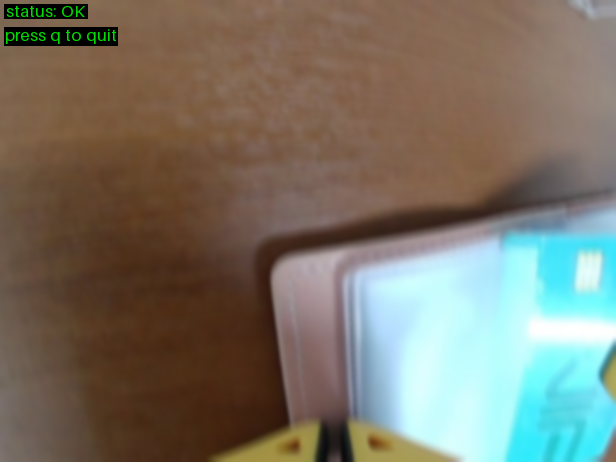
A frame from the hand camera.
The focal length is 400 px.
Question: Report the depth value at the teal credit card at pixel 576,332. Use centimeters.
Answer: approximately 9.2 cm

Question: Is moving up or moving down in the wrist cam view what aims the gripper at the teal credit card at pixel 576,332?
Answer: up

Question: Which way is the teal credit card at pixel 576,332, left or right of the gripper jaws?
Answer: right

